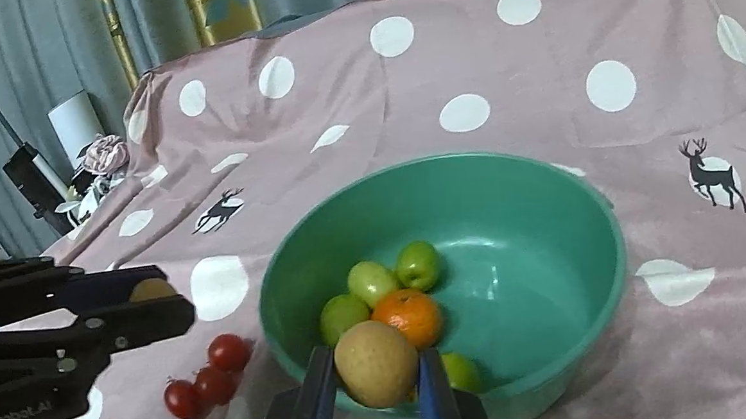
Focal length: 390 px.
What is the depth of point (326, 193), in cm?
44.8
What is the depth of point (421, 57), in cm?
52.2
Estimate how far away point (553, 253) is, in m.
0.258
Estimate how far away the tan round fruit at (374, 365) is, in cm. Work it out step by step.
True size ~ 2.4 cm
Endpoints: (356, 401), (394, 328)
Size in pixels = sqrt((394 - 356)**2 + (401 - 328)**2) = 82 px
Depth = focal length * true size / size in pixels = 390 * 2.4 / 82 = 11.4 cm
